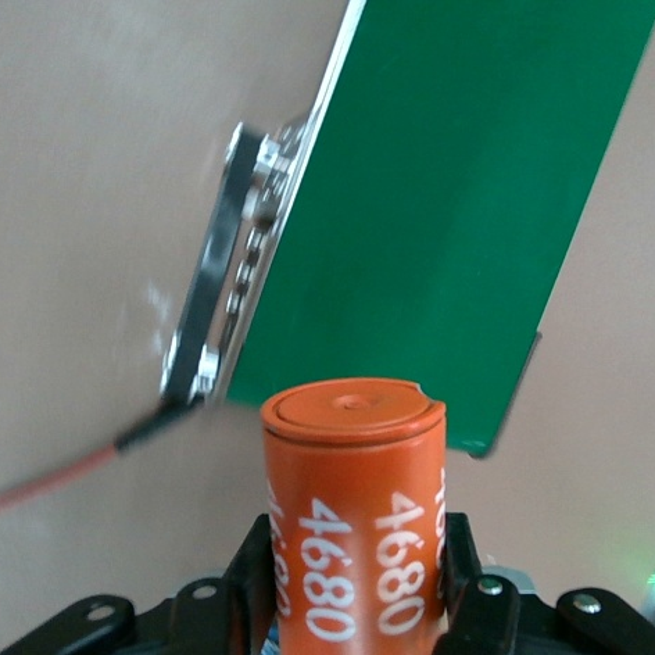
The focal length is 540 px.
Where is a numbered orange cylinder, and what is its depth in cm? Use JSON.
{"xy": [354, 447], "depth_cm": 11.2}
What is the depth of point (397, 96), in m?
0.235
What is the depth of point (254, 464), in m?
0.322
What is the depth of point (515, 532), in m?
0.425
